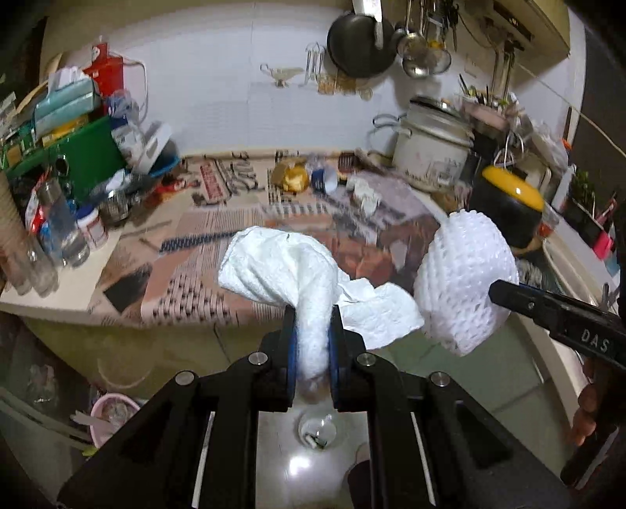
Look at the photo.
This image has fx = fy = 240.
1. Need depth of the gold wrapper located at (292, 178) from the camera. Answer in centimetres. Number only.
57.1
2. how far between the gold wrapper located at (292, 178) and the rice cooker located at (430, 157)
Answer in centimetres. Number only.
39.3
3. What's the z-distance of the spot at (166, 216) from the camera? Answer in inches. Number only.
17.9
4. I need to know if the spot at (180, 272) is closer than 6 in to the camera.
No
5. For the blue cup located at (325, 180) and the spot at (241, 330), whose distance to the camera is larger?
blue cup located at (325, 180)
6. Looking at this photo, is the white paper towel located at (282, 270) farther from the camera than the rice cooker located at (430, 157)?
No
